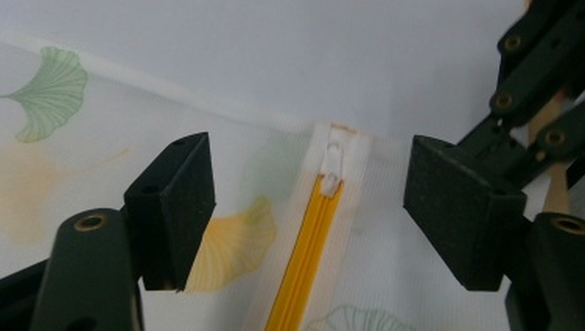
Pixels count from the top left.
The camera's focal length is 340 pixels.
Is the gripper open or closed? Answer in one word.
Open
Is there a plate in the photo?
No, there is no plate in the photo.
Could you estimate how far the surface at (381, 173) is from the camera? Round it.
It's about 6 inches away.
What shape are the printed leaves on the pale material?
The printed leaves are fan-shaped.
